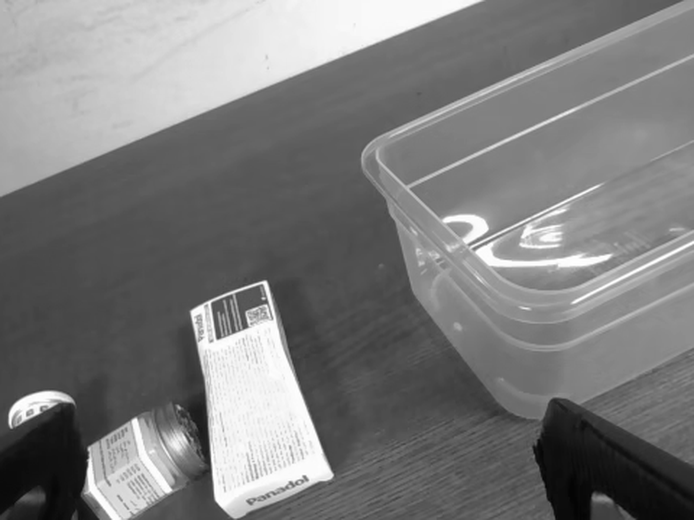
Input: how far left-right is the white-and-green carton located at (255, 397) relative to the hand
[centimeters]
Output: Left: 3.0 centimeters.
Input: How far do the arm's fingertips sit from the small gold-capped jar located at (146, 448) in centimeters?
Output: 14.6 centimeters.
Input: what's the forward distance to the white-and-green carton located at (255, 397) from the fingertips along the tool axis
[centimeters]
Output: 10.4 centimeters.
